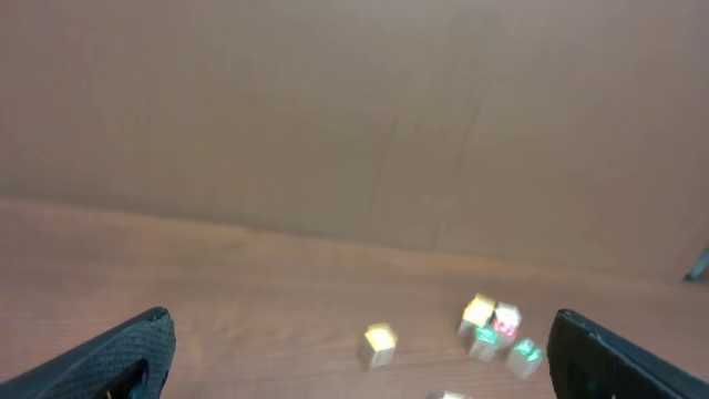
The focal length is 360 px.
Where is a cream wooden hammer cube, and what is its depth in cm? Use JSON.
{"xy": [378, 348], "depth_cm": 42.4}
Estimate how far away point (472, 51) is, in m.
0.594
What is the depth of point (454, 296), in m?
0.601
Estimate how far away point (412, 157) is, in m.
0.660
